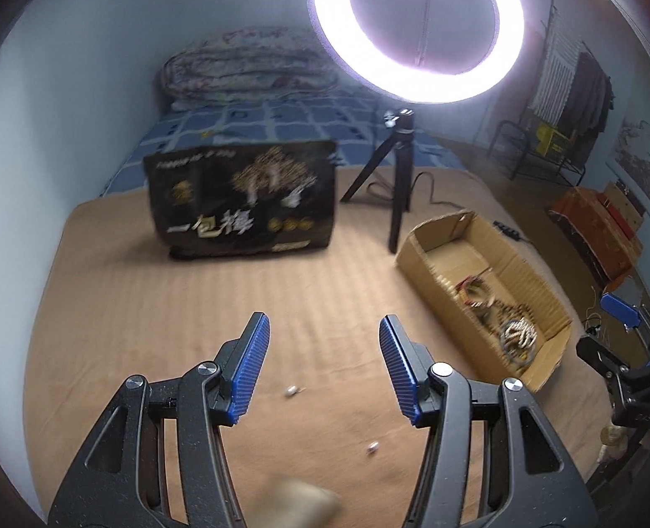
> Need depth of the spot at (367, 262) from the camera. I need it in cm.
35.7
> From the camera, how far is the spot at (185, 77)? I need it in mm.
655
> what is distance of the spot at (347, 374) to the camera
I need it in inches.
9.9
